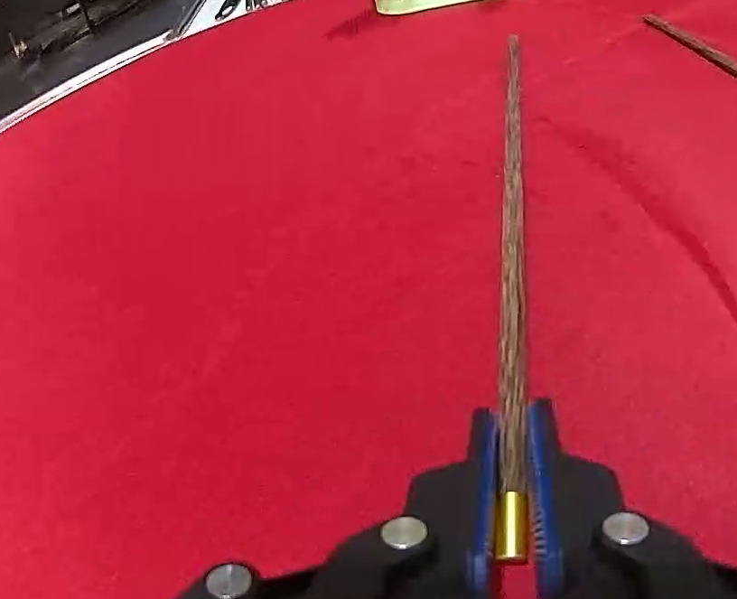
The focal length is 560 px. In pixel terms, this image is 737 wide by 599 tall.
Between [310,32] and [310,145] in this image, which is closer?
[310,145]

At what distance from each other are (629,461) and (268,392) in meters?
0.10

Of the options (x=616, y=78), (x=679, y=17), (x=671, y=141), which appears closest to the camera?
(x=671, y=141)

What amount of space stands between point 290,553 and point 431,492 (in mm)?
54

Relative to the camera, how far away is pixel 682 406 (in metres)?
0.12

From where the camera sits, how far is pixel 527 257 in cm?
16.3

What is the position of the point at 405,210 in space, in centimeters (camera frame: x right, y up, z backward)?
(1.3, 3.1, -19.2)

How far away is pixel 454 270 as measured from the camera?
168 millimetres

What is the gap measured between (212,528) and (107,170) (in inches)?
8.90

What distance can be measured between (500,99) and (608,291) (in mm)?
116

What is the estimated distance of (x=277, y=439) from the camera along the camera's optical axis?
14.7 cm

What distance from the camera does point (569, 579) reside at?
6.8cm

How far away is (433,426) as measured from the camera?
0.447ft

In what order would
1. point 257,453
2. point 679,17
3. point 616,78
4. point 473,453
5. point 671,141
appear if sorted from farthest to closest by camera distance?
point 679,17 → point 616,78 → point 671,141 → point 257,453 → point 473,453

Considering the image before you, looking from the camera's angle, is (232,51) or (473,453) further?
(232,51)

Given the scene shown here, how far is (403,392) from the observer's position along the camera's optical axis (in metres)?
0.14

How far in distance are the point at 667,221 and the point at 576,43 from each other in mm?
141

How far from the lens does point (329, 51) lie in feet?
1.00

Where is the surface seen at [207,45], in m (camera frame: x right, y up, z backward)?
(-0.130, 0.185, -0.378)

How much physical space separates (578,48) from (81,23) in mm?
570

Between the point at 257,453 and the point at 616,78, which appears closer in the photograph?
the point at 257,453

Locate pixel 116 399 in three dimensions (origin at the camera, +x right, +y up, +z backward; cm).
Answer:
(-8.7, -3.3, -17.3)

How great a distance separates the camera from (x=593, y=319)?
142 mm
